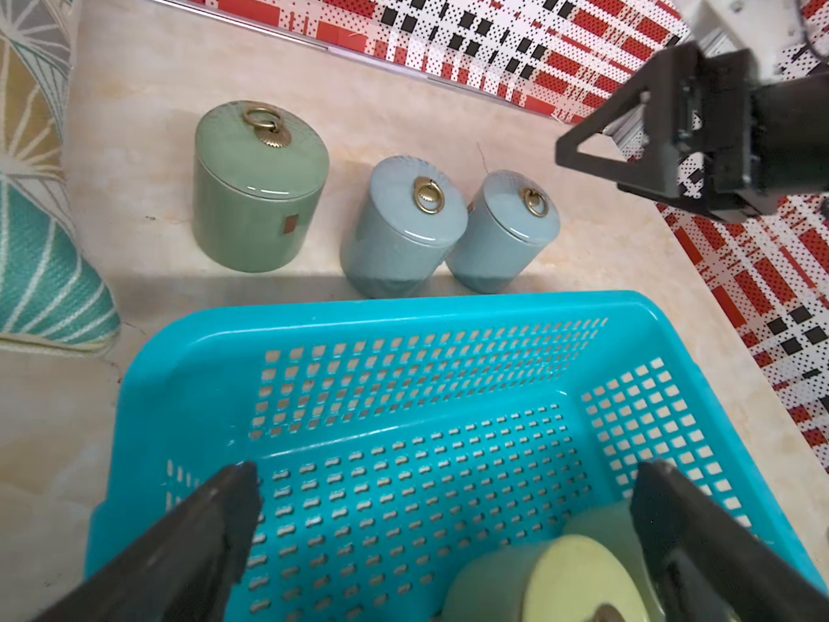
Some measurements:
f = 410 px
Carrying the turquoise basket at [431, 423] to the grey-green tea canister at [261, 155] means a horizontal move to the left in the frame.
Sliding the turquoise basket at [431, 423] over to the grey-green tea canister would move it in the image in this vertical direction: up.
